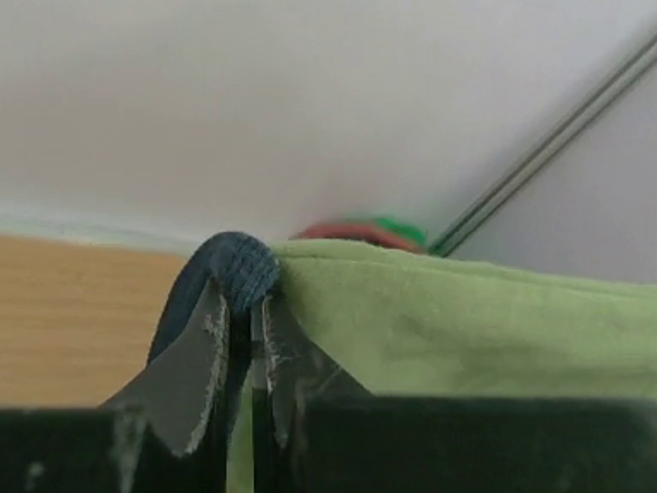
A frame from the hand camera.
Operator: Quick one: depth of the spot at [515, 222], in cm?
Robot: The spot at [515, 222] sits about 109.4 cm away.
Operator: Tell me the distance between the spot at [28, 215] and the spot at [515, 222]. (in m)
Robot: Close to 0.726 m.
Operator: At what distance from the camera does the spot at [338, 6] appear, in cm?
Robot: The depth is 72.6 cm.
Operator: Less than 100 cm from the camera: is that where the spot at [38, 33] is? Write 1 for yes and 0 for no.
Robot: 1
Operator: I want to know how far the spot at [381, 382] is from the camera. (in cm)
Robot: Estimated at 18.3 cm.
